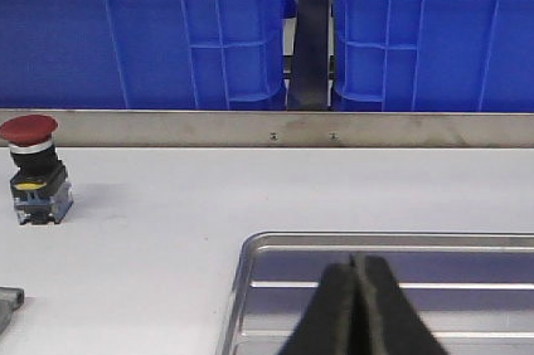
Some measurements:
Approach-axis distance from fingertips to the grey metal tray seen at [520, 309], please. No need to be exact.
roughly 0.23m
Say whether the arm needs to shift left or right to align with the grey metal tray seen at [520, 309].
right
